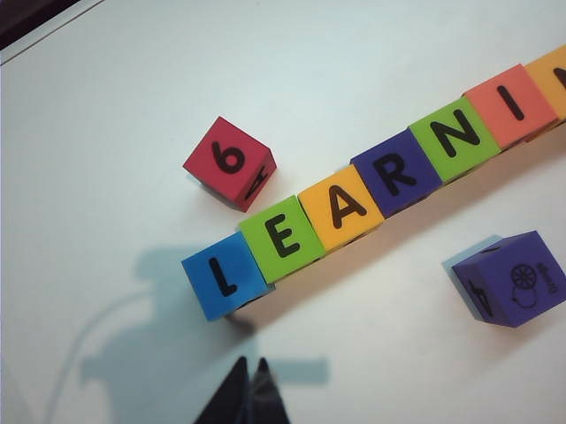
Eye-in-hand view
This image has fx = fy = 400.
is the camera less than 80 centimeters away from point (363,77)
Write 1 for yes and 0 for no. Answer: 1
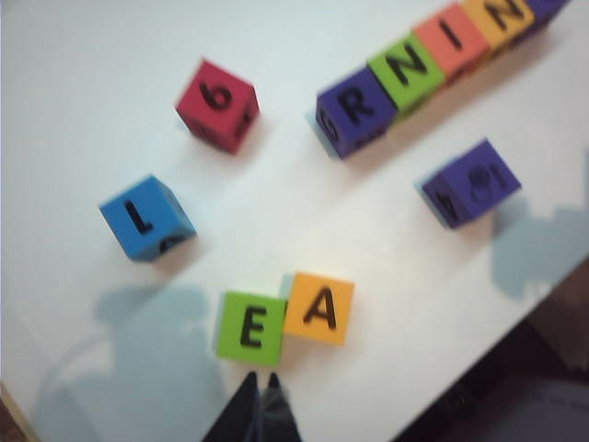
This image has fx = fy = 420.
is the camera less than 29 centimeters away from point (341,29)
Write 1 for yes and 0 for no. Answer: 0
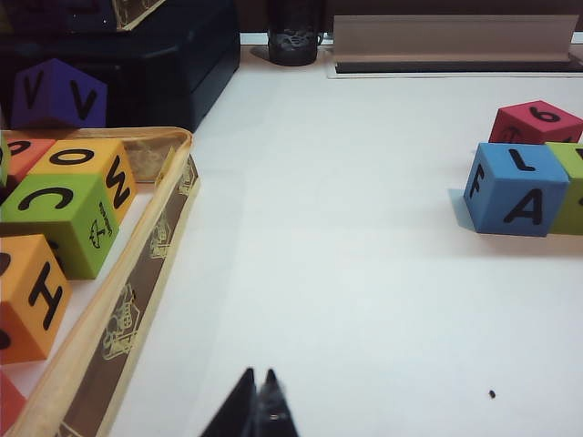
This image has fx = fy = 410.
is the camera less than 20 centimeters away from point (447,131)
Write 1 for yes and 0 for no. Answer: 0
